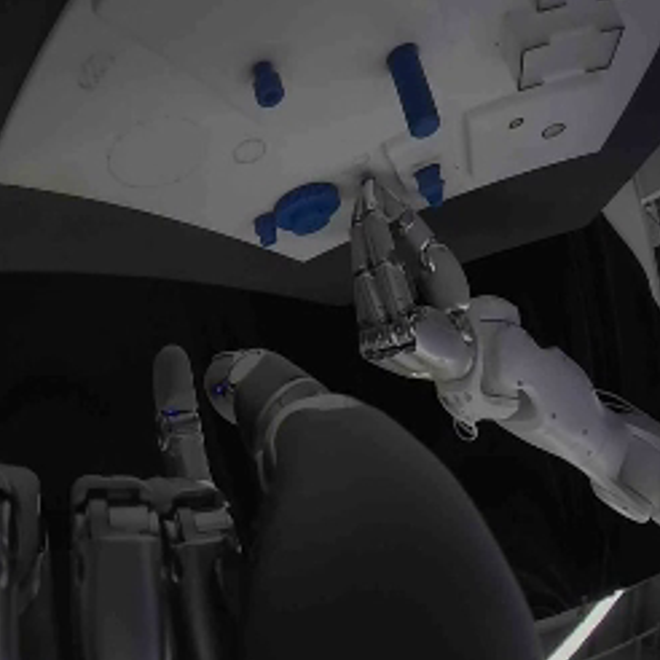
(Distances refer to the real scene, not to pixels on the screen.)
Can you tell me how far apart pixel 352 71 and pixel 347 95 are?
2.0 cm

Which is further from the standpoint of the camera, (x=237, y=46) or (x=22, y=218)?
(x=22, y=218)

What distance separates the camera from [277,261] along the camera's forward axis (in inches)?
18.50

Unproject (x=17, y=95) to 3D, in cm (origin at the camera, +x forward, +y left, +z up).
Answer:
(11.8, 13.4, 9.9)

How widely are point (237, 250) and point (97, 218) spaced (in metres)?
0.17

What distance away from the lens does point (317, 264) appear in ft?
1.76

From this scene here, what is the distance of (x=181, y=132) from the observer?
19.5 cm

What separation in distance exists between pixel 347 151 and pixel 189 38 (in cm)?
16.5

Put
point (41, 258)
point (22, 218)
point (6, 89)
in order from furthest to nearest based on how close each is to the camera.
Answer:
point (41, 258)
point (22, 218)
point (6, 89)

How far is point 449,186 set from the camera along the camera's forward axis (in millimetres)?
388

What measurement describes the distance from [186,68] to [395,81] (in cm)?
10.0

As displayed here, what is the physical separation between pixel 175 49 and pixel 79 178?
0.341 ft

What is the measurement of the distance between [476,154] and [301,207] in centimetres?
16.7

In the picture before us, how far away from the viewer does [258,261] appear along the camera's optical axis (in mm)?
444

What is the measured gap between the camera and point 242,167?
0.835 feet

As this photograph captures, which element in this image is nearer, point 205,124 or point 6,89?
point 6,89

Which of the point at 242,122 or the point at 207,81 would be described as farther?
the point at 242,122

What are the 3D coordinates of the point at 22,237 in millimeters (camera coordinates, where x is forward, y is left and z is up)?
(197, 209, 67)

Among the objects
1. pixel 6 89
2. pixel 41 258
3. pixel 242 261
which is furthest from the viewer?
pixel 242 261

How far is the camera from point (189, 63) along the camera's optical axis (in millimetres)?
138

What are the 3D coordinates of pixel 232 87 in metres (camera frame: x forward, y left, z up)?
(0.163, 0.043, 0.097)

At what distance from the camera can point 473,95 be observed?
0.798 feet

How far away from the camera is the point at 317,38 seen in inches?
6.04
